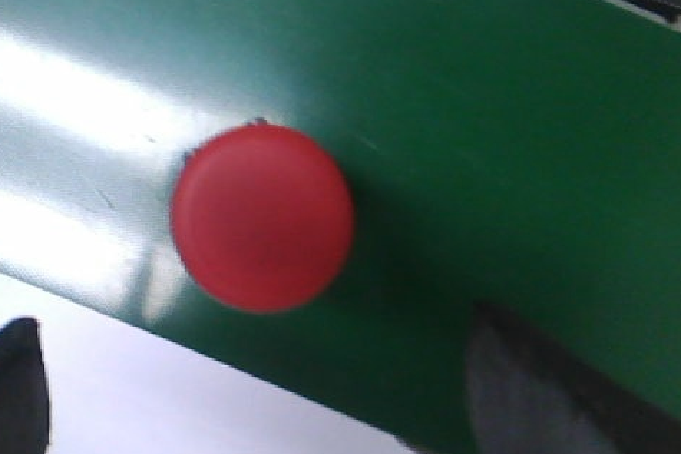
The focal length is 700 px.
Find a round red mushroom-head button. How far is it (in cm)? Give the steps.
Position in the image: (263, 209)
Opposite edges: (232, 129), (291, 307)
Apparent size = √((291 − 232)² + (307 − 129)²) = 188 px
Real size ≈ 4.6 cm
Distance = focal length × real size / apparent size = 700 × 4.6 / 188 = 17.1 cm
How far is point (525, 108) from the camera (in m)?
0.216
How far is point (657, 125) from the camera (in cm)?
21.7
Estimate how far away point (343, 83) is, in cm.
21.6
